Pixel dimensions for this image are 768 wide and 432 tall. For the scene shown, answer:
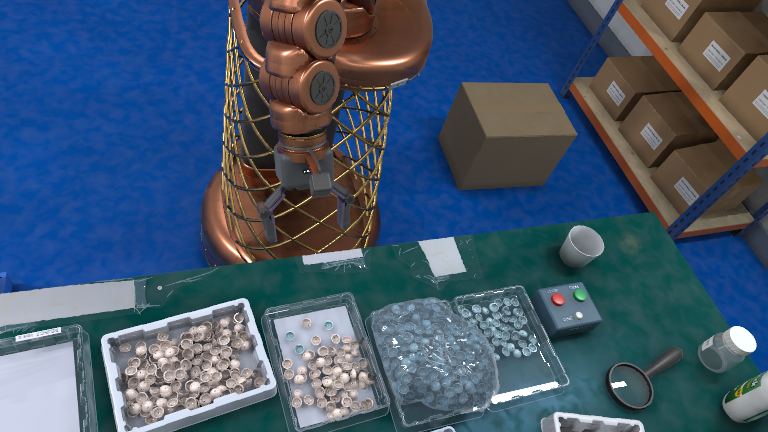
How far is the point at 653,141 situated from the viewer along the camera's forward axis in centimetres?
238.6

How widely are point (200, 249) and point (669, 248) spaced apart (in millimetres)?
1336

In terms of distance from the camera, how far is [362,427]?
0.876 m

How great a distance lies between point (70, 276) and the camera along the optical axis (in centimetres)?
169.8

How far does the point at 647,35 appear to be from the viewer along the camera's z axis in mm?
2265

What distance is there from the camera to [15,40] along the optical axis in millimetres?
2201

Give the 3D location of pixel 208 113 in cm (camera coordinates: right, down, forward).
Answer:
(-66.3, -38.7, 220.1)

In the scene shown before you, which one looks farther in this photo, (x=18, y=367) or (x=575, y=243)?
(x=575, y=243)

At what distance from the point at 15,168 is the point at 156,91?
1.852 feet

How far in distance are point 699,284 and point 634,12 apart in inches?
59.72

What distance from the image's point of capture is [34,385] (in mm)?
804

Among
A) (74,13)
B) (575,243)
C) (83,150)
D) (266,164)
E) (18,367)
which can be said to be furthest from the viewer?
(74,13)

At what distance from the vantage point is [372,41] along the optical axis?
3.951 feet

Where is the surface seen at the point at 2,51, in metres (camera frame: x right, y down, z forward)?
(-1.411, -0.608, 2.154)

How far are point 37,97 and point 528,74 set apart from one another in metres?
2.089

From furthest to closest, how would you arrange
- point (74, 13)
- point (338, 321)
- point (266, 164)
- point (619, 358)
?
point (74, 13)
point (266, 164)
point (619, 358)
point (338, 321)

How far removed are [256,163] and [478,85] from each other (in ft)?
2.990

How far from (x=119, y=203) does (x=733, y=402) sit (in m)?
1.739

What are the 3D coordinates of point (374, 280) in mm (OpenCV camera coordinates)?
(-17, 115, 1036)

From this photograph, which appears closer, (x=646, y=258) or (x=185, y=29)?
(x=646, y=258)

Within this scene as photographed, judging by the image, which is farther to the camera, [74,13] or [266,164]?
[74,13]

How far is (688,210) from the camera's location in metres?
2.165

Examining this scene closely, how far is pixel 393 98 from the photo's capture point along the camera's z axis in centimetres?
249.3
